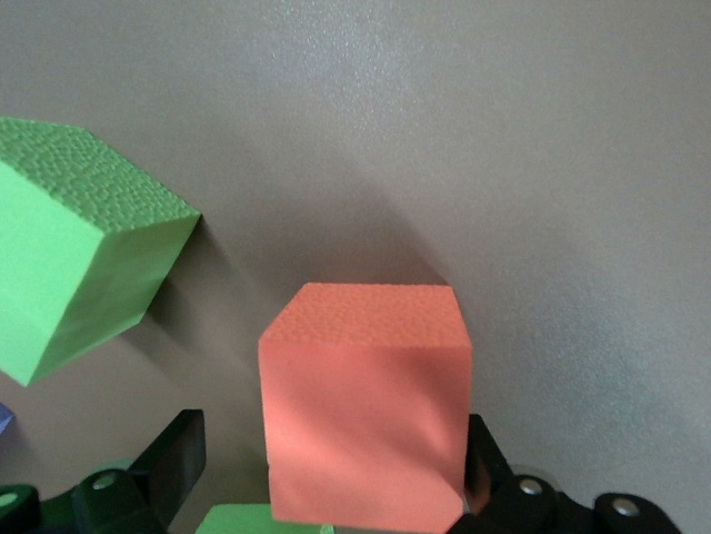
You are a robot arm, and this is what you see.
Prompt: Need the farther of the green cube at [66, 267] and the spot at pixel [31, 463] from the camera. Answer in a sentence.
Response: Between the green cube at [66, 267] and the spot at pixel [31, 463], the more distant from the lens is the spot at pixel [31, 463].

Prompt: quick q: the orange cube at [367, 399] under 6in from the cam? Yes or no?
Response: Yes.

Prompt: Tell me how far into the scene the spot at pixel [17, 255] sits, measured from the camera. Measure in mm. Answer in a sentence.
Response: From the viewpoint of this photo, the spot at pixel [17, 255] is 114mm away.

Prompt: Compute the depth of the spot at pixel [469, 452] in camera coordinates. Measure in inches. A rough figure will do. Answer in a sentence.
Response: In camera coordinates, the spot at pixel [469, 452] has a depth of 5in.

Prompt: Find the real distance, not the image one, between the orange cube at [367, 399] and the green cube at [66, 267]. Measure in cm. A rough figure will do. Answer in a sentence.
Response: The vector from the orange cube at [367, 399] to the green cube at [66, 267] has a length of 9cm.

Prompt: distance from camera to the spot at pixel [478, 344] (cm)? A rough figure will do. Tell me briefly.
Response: The spot at pixel [478, 344] is at a depth of 17cm.

